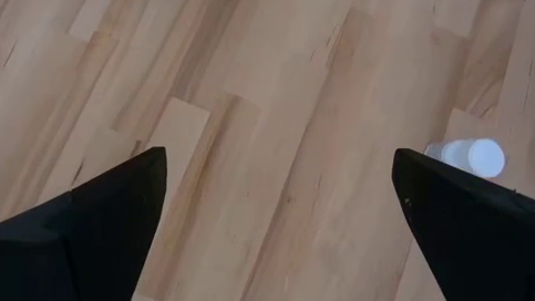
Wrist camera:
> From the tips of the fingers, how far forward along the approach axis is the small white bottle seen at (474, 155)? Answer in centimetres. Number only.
17.4
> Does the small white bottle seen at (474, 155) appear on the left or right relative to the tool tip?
right
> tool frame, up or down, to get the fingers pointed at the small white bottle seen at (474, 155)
down
